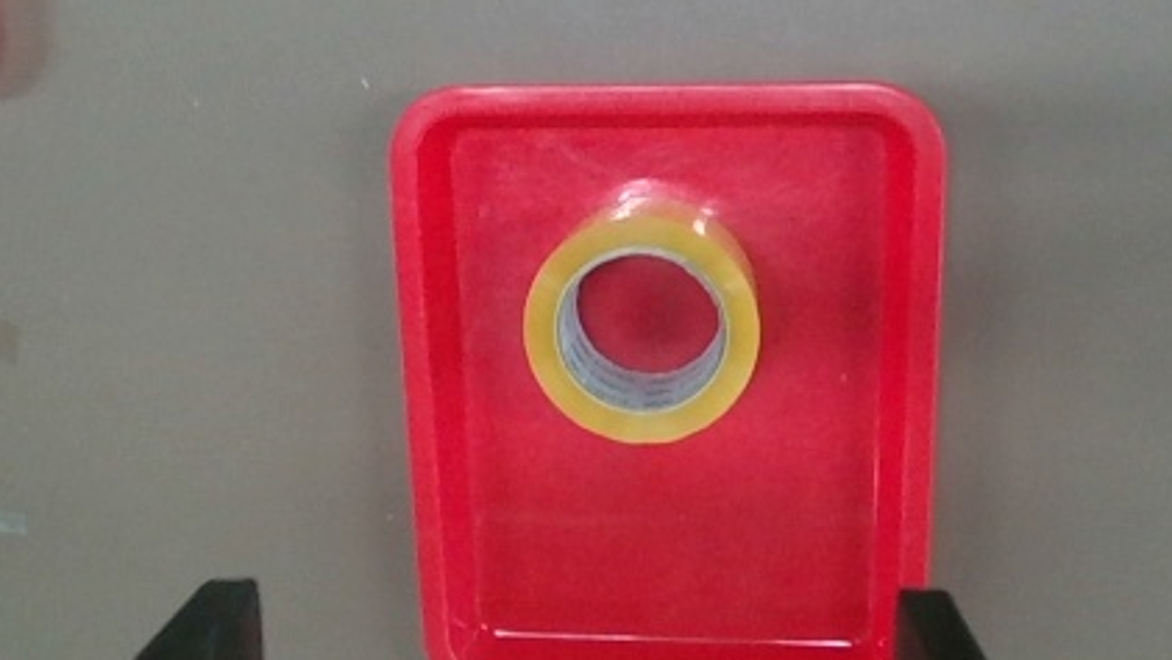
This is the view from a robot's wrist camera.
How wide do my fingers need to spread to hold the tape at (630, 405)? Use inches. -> Just about 4.5in.
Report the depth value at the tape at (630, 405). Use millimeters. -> It's 522mm away.
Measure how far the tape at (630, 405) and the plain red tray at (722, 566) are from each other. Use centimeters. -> approx 12.7cm
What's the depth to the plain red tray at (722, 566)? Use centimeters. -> Approximately 58.5cm.
